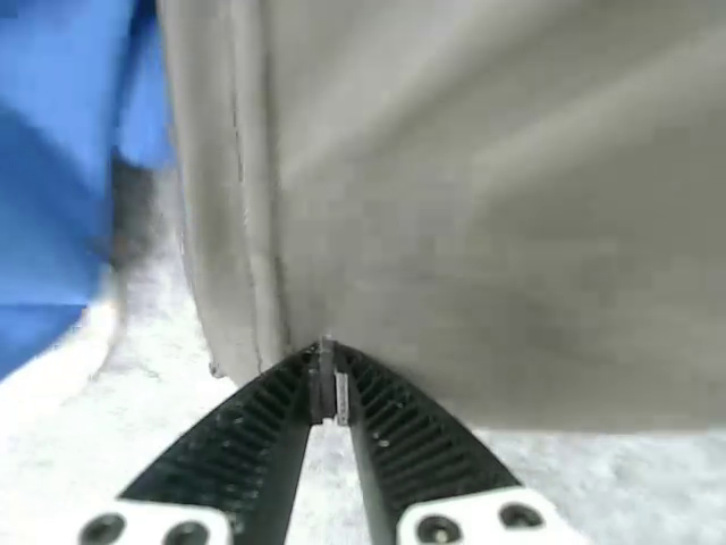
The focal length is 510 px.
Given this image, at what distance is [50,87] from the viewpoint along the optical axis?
0.286 ft

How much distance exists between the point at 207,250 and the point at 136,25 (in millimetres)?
47

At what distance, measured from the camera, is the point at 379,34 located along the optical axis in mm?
101

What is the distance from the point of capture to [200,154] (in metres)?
0.107

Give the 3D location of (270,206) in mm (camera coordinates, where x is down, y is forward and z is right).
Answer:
(-14, 116, -18)

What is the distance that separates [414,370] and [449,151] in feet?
0.188

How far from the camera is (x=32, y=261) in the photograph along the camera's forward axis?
92 millimetres

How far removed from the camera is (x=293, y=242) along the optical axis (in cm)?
12.1

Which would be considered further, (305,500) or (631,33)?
(305,500)

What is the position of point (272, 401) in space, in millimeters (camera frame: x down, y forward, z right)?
(27, 104, -16)

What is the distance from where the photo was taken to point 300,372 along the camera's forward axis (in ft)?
0.387

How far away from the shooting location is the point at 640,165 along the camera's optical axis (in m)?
0.112

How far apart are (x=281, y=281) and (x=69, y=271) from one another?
0.149ft

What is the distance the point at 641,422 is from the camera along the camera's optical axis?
137 millimetres

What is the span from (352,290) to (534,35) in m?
0.068

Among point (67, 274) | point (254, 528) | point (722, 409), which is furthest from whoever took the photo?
point (722, 409)

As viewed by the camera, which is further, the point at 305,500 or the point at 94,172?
the point at 305,500

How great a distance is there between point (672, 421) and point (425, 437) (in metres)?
0.083

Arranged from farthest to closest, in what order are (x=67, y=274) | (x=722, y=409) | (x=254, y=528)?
(x=722, y=409)
(x=67, y=274)
(x=254, y=528)

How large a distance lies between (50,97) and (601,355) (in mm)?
134

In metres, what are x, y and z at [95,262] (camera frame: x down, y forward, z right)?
(-0.001, 0.103, -0.051)

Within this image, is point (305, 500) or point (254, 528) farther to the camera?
point (305, 500)

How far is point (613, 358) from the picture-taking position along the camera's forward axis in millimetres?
133
